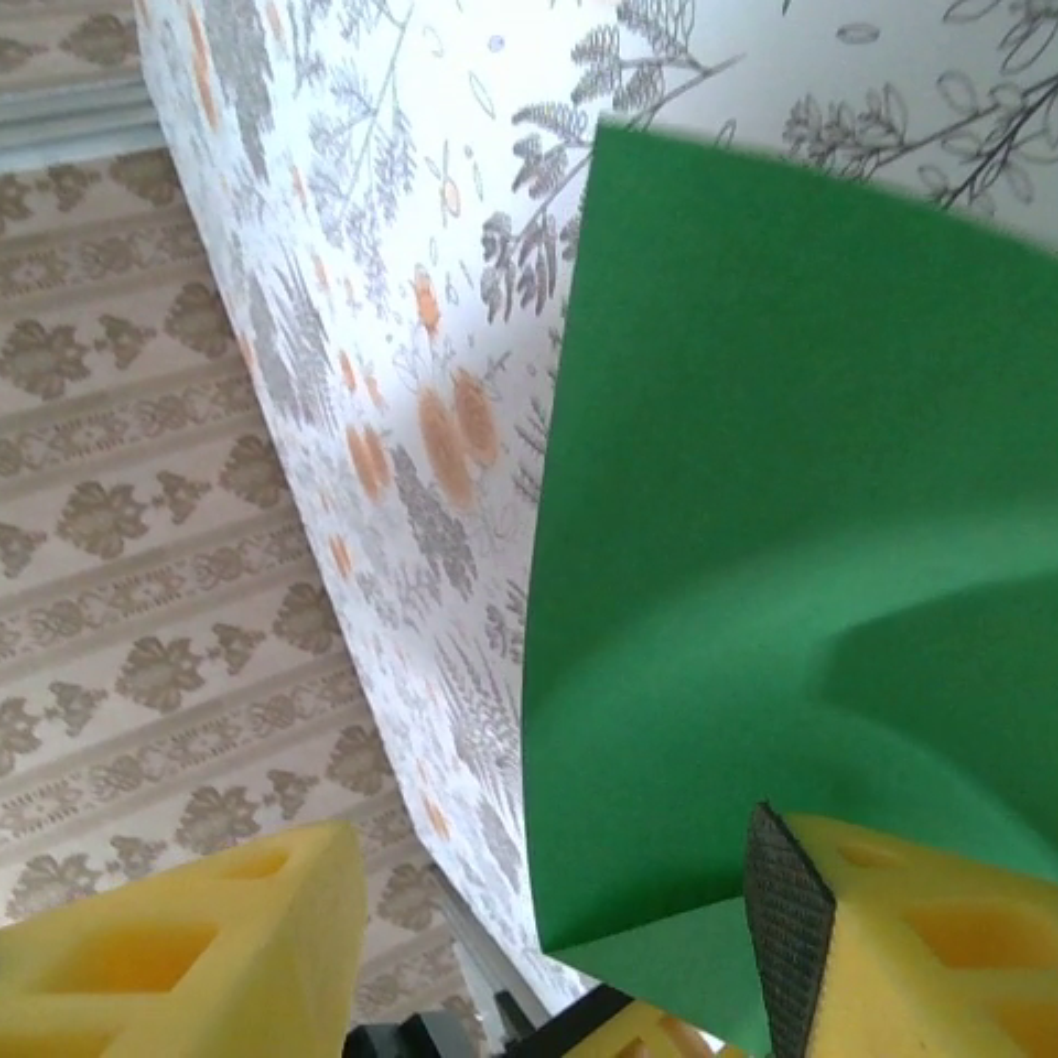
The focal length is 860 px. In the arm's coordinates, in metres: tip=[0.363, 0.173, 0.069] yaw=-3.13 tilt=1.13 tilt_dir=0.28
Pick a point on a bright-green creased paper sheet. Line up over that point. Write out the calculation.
Bright-green creased paper sheet: pixel (893, 538)
Where the gripper would land: (858, 713)
Gap right in the image ~ -0.006 m, ignoring height (the point only appears right of the landing spot because of the viewpoint)
Gap up in the image ~ 0.024 m
Image right, in the arm's axes = (cos(yaw), sin(yaw)) = (cos(-3.13), sin(-3.13)) = (-1.000, -0.012)
Image up, in the arm's axes = (-sin(yaw), cos(yaw)) = (0.012, -1.000)
Move = gap right * image right + gap up * image up = -0.006 * (-1.000, -0.012) + 0.024 * (0.012, -1.000) = (0.006, -0.024) m
Goal = tip + move = (0.363, 0.173) + (0.006, -0.024) = (0.369, 0.149) m
Length of the move = sqrt(0.006**2 + (-0.024)**2) = 0.025 m
Lined up before moving (within 0.02 m)? 0.025 >= 0.02, so no
